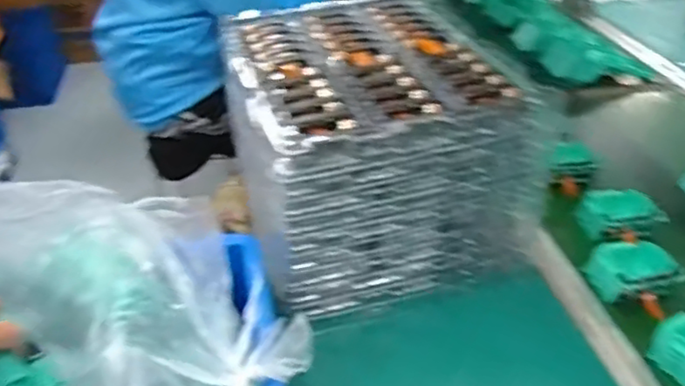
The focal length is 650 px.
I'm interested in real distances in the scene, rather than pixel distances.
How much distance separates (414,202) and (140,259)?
25.9 centimetres

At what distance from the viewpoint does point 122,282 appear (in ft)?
1.92

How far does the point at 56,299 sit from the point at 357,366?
28.7 cm

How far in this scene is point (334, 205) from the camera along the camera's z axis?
0.59m

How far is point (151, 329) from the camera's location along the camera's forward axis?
57.3 centimetres

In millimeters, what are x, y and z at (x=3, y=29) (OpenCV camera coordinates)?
(-1286, -619, 2538)

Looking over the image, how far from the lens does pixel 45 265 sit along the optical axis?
0.60 m

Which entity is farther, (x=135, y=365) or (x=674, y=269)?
(x=674, y=269)

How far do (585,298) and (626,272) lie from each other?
0.165 feet

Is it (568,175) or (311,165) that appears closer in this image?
(311,165)

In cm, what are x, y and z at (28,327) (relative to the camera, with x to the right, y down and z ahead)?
(-26.9, 11.6, 56.3)

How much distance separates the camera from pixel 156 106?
1.56m

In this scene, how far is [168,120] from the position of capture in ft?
5.25

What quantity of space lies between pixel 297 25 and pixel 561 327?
48.6 cm

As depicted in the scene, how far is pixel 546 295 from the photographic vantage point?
67.6 cm

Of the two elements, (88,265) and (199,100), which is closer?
(88,265)

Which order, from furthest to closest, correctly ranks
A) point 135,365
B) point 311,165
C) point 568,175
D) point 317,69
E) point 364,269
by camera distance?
point 568,175 > point 317,69 > point 364,269 > point 311,165 > point 135,365

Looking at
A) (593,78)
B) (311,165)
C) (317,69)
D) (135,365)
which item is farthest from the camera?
(593,78)

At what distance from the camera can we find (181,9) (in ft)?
4.88

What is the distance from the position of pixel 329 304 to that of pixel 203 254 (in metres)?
0.13

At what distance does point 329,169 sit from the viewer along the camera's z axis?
0.57m

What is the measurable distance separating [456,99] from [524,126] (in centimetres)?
6.9

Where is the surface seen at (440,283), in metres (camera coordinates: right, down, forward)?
(0.103, 0.095, 0.677)
